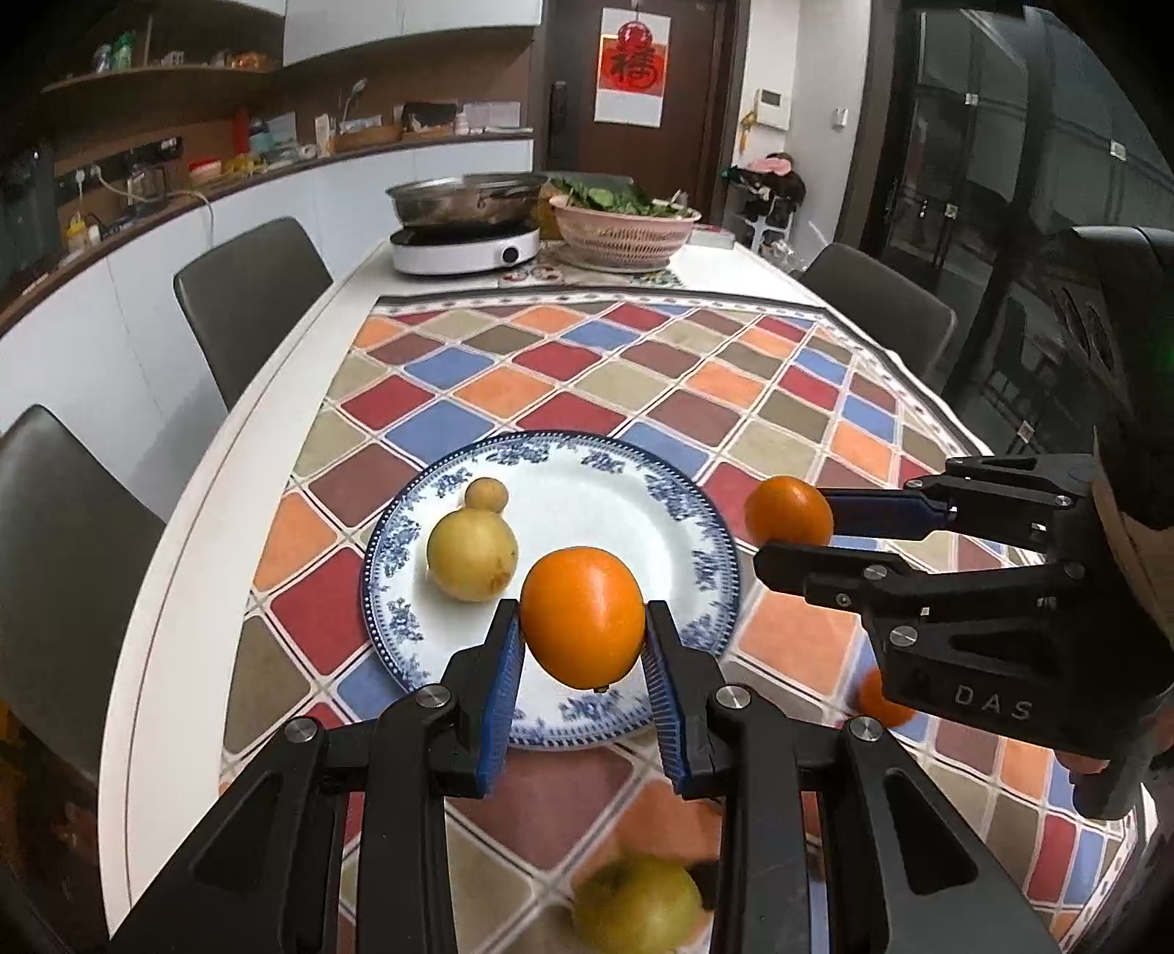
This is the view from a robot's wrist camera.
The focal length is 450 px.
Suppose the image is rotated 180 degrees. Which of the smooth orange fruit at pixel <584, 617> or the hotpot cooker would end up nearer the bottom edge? the hotpot cooker
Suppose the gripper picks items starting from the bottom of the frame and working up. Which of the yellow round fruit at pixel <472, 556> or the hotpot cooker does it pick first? the yellow round fruit
